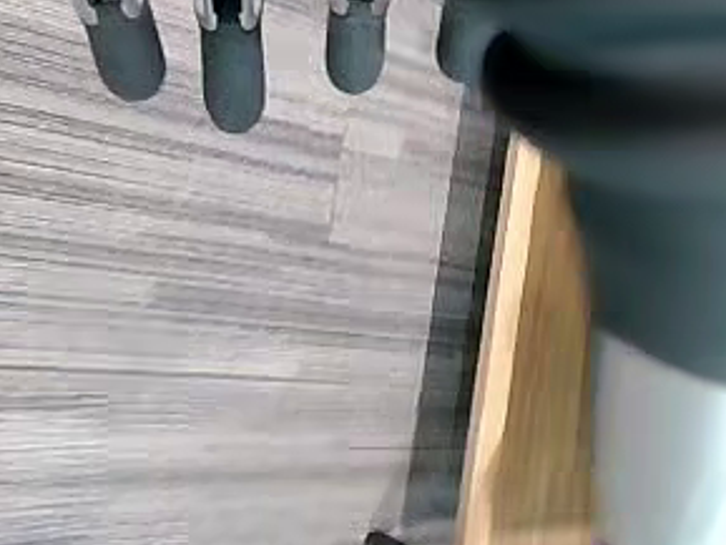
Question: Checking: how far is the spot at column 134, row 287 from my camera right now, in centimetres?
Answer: The spot at column 134, row 287 sits about 60.5 centimetres away.

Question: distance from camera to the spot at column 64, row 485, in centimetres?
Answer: It's 59.0 centimetres away.

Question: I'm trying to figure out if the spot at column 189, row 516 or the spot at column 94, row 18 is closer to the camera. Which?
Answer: The spot at column 94, row 18 is closest.

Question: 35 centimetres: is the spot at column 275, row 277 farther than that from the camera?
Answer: yes

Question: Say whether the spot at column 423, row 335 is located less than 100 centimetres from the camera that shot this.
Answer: yes

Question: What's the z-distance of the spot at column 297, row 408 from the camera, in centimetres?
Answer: That's 71.7 centimetres.

